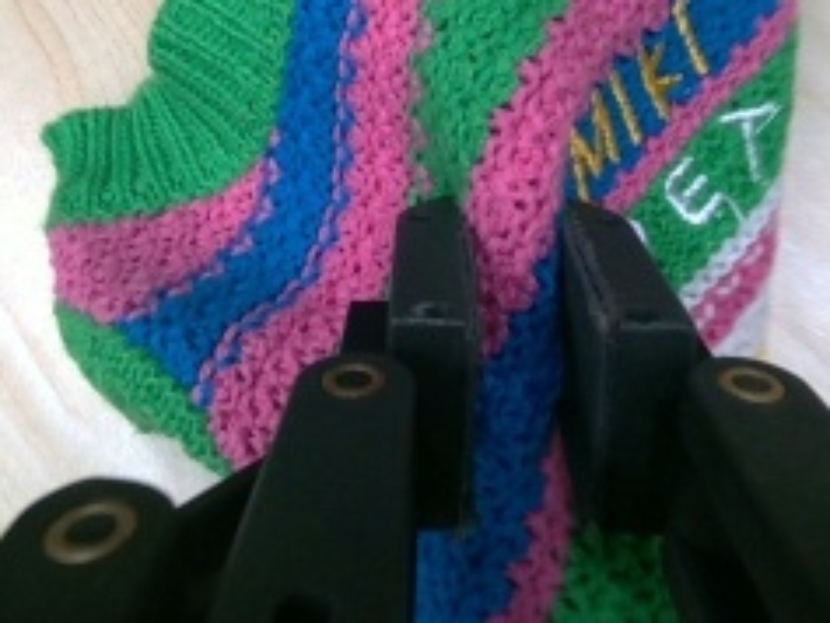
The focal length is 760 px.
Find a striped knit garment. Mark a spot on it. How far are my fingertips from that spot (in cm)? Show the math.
Where the fingertips would meet: at (489, 261), depth ≈ 11.2 cm
Striped knit garment: at (478, 12), depth ≈ 10.3 cm
Forward = object depth − fingertip depth = 10.3 − 11.2 = -0.9 cm
Right of the fingertips ≈ -0.2 cm
Down from the fingertips ≈ -3.5 cm
Distance = √(forward² + right² + down²) = √((-0.9)² + (-0.2)² + (-3.5)²) = 3.6 cm
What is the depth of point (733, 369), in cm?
7.2
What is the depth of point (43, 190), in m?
0.150
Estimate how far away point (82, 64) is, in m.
0.154
